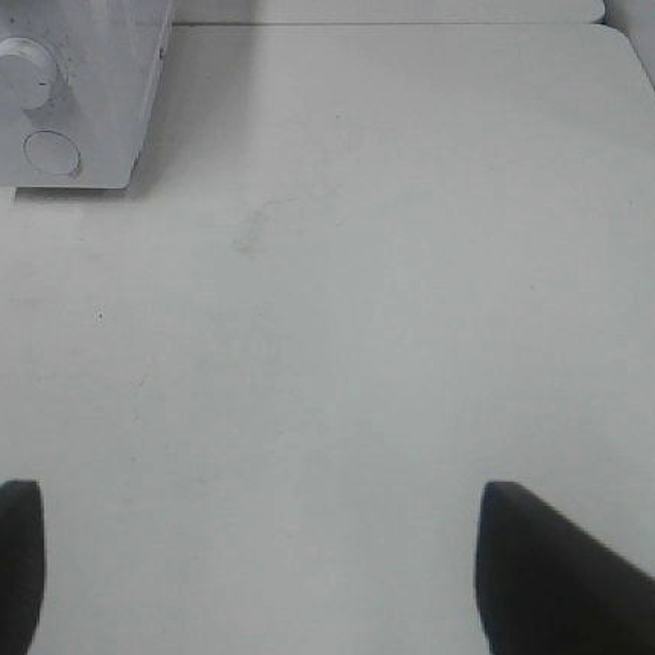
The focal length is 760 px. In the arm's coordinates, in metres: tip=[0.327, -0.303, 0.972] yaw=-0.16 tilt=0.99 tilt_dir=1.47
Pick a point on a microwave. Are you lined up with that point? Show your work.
Microwave: at (41, 87)
Where the gripper would land, going straight down: below the picture
Gap right in the picture ≈ -0.135 m
Gap up in the picture ≈ 0.331 m
Picture right, in the arm's axes = (cos(yaw), sin(yaw)) = (cos(-0.16), sin(-0.16)) = (0.987, -0.159)
Picture up, in the arm's axes = (-sin(yaw), cos(yaw)) = (0.159, 0.987)
Move = gap right × picture right + gap up × picture up = -0.135 × (0.987, -0.159) + 0.331 × (0.159, 0.987) = (-0.081, 0.348) m
Goal = tip + move = (0.327, -0.303) + (-0.081, 0.348) = (0.246, 0.045) m
Distance to move = √((-0.081)² + 0.348²) = 0.357 m
Lined up (within 0.02 m)? 0.357 ≥ 0.02, so no
